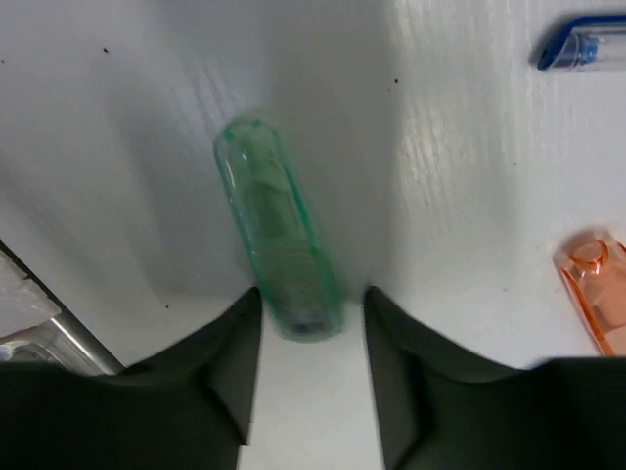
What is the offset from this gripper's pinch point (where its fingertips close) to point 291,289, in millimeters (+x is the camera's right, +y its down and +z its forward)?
(-7, -4, -15)

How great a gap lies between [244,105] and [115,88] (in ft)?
0.119

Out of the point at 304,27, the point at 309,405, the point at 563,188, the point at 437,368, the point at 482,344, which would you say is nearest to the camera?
the point at 437,368

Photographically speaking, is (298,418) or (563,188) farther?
(298,418)

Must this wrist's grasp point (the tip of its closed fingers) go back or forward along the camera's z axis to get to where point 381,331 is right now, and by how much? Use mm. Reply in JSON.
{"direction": "back", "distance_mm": 41}

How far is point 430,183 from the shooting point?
12.2 cm

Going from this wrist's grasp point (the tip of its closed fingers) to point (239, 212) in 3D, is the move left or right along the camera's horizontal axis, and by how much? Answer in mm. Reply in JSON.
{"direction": "left", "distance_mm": 24}

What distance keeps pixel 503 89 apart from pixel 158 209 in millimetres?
112

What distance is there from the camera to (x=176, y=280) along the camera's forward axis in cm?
14.5

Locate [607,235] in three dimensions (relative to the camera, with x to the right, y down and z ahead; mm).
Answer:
(100, -1, 132)

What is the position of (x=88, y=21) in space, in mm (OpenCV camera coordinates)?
(-60, -57, 99)

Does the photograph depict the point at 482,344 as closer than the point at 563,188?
No

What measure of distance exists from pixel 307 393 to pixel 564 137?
0.145 metres

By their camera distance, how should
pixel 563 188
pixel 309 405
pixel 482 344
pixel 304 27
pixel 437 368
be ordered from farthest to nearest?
pixel 309 405
pixel 482 344
pixel 563 188
pixel 304 27
pixel 437 368

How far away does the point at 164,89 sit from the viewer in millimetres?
108

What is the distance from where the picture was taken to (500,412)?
0.047 m

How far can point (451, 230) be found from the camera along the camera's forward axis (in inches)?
5.19

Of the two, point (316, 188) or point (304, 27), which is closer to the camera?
point (304, 27)

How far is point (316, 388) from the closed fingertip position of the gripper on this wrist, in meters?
0.056

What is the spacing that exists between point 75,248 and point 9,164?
34 mm

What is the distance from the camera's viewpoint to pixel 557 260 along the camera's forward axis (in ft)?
0.452

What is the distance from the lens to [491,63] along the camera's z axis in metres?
0.103

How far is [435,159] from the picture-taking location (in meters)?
0.118

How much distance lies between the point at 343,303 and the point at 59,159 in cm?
10.8

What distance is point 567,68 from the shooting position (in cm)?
10.1

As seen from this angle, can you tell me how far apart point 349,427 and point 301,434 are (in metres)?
0.026

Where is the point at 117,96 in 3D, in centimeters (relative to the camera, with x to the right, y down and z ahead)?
(-5.8, -4.1, 10.9)
